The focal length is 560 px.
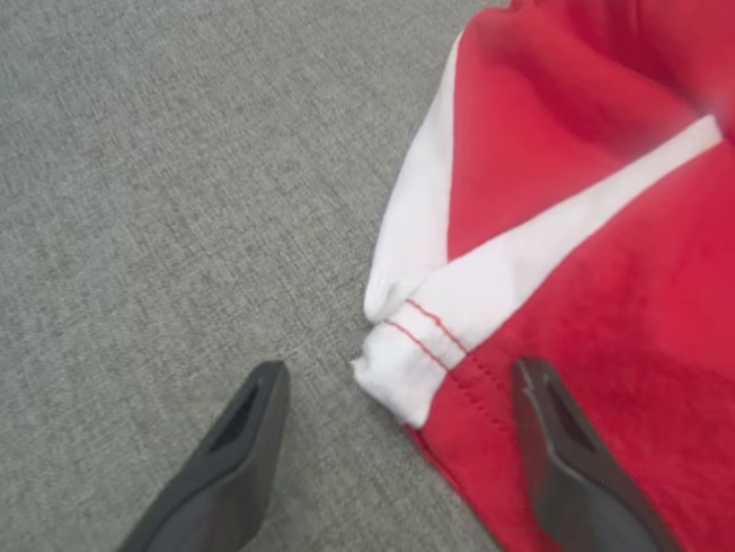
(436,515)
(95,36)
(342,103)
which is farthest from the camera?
(95,36)

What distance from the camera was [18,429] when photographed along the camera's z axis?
0.113m

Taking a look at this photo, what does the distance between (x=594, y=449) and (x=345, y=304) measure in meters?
0.059

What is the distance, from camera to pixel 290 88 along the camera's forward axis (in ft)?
0.518

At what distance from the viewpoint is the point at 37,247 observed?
0.447ft

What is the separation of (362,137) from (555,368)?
0.252 feet

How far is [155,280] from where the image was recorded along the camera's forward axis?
128mm

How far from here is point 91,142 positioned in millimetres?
153

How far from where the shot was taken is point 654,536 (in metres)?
0.065

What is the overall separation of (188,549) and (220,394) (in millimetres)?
47

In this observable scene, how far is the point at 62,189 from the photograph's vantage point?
14.5 cm

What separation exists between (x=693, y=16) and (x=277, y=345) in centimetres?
11.5

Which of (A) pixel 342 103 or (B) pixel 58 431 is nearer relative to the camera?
(B) pixel 58 431

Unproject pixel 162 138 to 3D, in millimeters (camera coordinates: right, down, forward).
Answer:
(-53, -35, 151)

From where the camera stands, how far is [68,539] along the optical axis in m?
0.101

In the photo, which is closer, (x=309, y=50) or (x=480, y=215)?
(x=480, y=215)

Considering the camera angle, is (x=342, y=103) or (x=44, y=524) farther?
(x=342, y=103)

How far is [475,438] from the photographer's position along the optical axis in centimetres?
10.2

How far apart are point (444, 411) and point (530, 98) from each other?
8.1 centimetres

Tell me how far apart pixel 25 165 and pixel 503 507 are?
144 mm

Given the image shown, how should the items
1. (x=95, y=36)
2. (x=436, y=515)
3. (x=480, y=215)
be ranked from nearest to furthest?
(x=436, y=515) < (x=480, y=215) < (x=95, y=36)

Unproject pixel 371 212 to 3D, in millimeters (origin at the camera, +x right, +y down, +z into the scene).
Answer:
(1, -15, 133)

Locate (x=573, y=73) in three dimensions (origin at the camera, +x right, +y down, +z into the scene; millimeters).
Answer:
(49, -48, 135)
